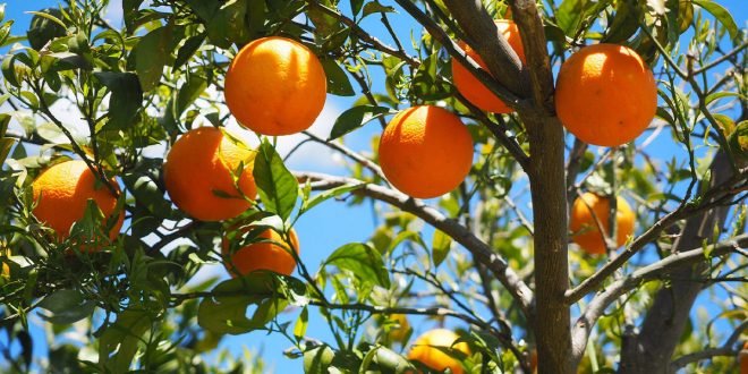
### is the green leaf at (239,302) over 80 millimeters wide
Return a boolean.
False

### need width of the orange at (605,94)
About 71 millimeters.

### Which one is farther, camera-wise: the tree branch at (435,222) or the shaded leaf at (274,181)?
The tree branch.

### Hey, how wide's the tree branch at (435,222)?
About 12 millimeters.

### What's the actual width across the shaded leaf at (274,181)?
About 29 millimeters.

